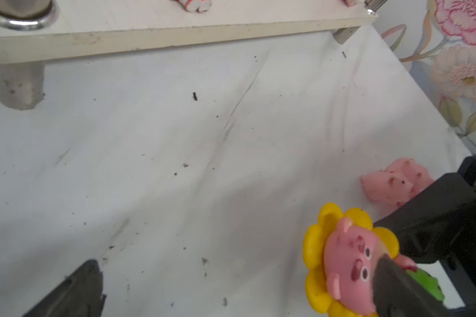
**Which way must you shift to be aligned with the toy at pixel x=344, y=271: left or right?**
I'm going with right.

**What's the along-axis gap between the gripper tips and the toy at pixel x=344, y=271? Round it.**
It's 1 in.

